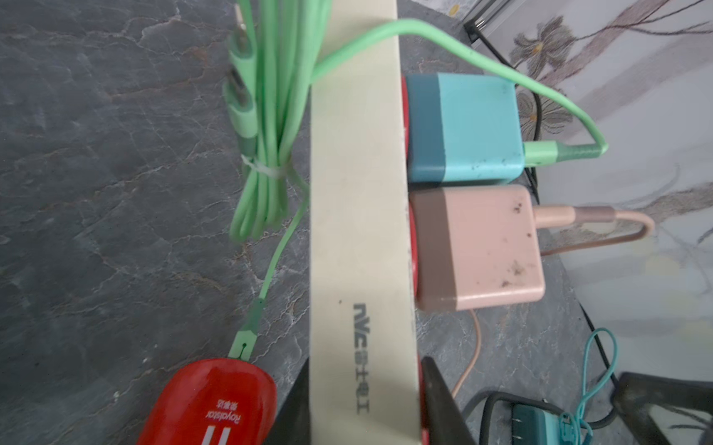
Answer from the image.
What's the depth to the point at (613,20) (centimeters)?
37.5 centimeters
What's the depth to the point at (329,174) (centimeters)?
7.3 centimeters
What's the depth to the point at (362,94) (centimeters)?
7.7 centimeters
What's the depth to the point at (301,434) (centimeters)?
7.0 centimeters
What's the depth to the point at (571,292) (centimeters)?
44.1 centimeters
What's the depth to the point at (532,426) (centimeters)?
25.9 centimeters
